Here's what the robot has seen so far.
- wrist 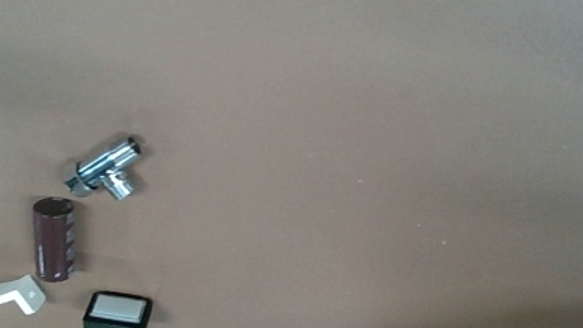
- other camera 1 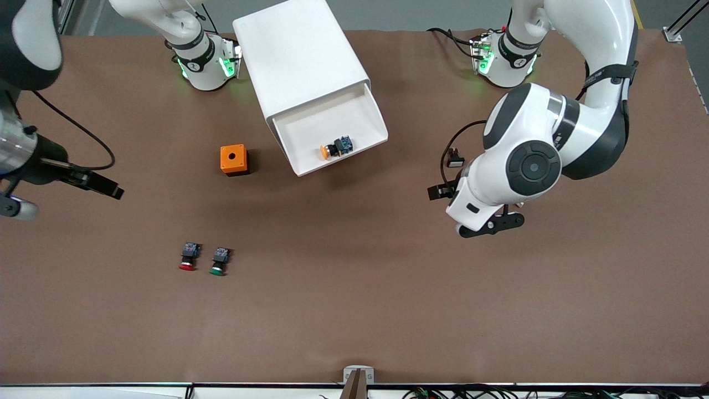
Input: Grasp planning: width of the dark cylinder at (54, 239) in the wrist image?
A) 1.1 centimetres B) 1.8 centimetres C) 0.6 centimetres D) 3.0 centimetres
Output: D) 3.0 centimetres
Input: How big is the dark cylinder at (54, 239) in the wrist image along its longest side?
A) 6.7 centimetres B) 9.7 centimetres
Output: A) 6.7 centimetres
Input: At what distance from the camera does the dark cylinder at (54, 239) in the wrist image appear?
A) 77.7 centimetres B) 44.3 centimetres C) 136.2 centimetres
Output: B) 44.3 centimetres
